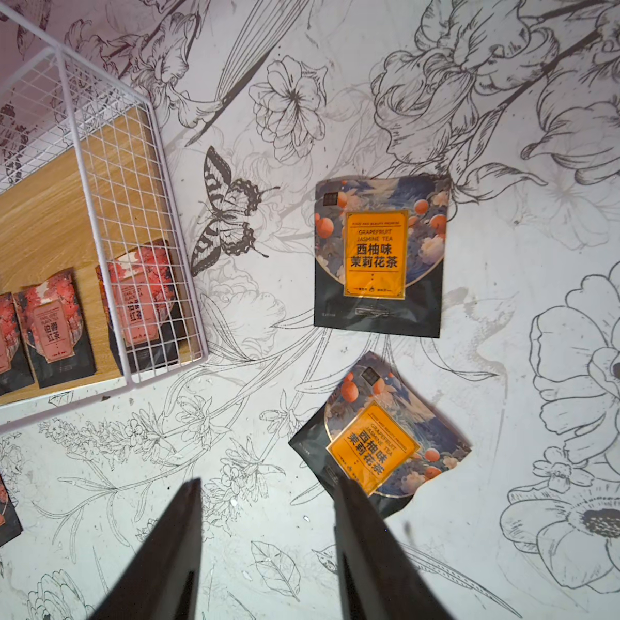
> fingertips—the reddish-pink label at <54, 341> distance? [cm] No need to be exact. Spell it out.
Thirty centimetres.
